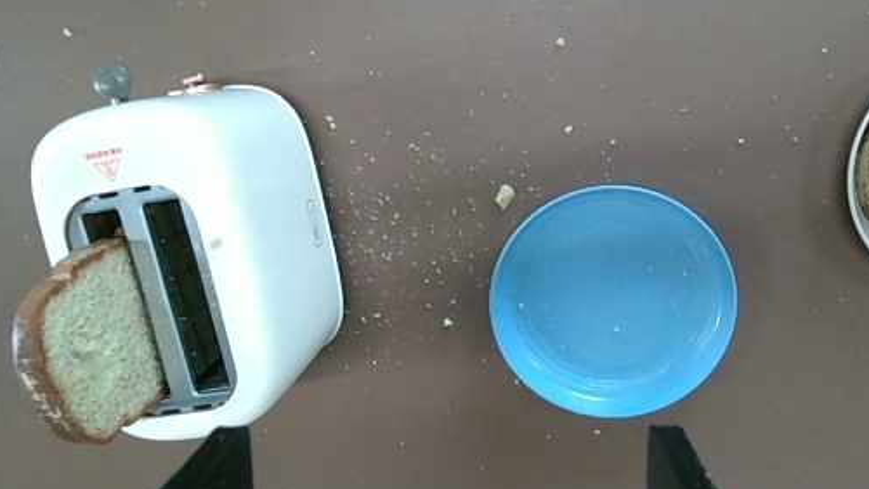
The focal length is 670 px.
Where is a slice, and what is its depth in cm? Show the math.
Pixel: (82, 335)
Opposite edges: (59, 262), (110, 439)
Apparent size = sqrt((110 - 59)^2 + (439 - 262)^2) = 184 px
True size ≈ 10.8 cm
Depth = focal length * true size / apparent size = 670 * 10.8 / 184 = 39.3 cm
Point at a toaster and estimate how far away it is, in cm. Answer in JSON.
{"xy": [202, 170], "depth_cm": 40.4}
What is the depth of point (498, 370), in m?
0.585
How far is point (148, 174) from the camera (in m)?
0.404
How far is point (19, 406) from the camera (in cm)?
63.1
